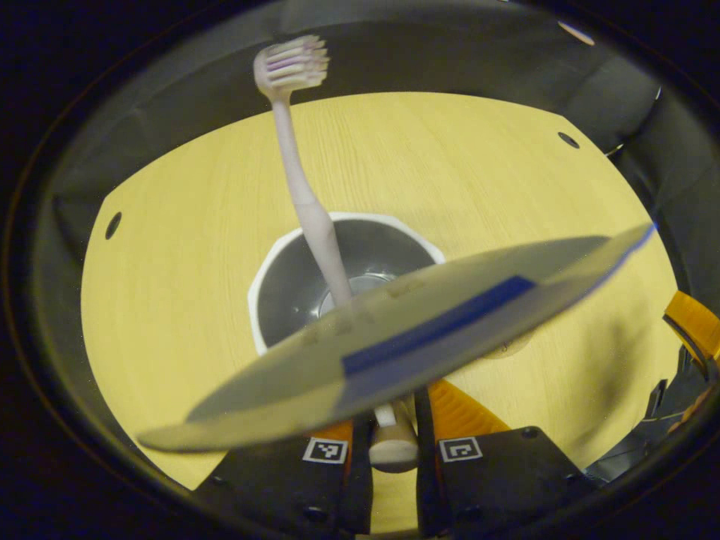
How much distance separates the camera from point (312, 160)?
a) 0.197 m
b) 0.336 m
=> b
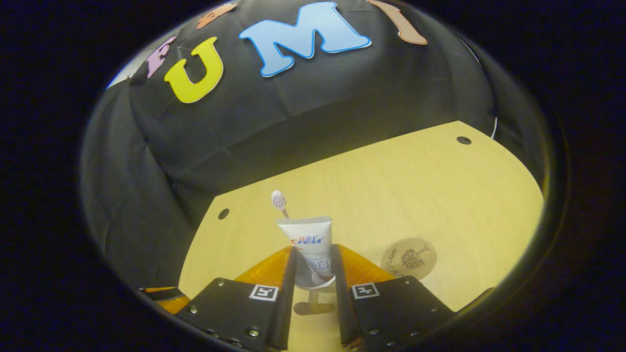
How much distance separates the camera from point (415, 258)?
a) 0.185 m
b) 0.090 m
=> a
